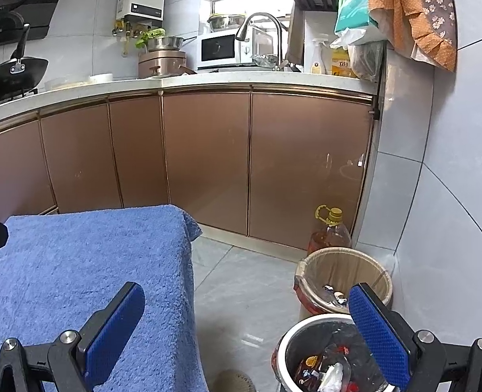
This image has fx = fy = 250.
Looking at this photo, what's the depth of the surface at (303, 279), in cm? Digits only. 59.9
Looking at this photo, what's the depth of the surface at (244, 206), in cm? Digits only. 107.3
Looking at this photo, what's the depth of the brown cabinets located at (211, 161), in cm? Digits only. 105.7
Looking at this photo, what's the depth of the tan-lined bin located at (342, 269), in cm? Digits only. 72.9
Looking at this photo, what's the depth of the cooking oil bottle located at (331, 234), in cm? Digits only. 82.1
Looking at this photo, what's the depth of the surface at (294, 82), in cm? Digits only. 77.5
